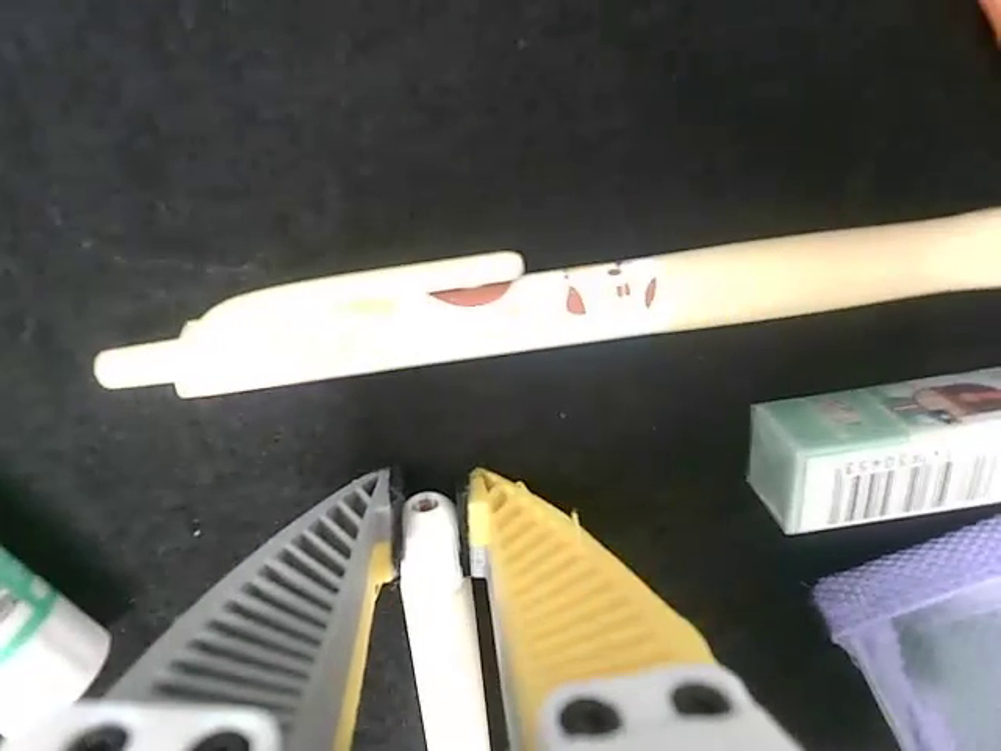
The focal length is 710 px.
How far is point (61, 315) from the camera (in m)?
0.125
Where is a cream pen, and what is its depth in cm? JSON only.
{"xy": [546, 305], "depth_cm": 11.5}
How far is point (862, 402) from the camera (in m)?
0.131
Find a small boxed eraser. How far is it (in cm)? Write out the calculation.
Location: (876, 460)
Endpoints: (868, 386), (888, 519)
Size in pixels = √((888 − 868)² + (519 − 386)²) = 134 px
Actual size ≈ 2.4 cm
Distance from the camera = focal length × actual size ÷ size in pixels = 710 × 2.4 ÷ 134 = 12.7 cm
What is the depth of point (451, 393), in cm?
13.3
